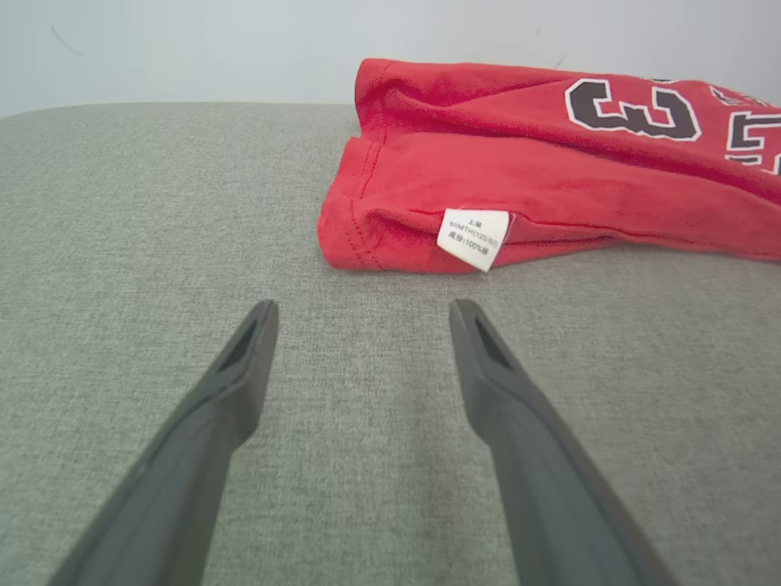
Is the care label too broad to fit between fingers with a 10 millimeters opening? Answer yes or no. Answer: Yes
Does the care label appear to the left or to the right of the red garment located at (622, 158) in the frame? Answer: Left
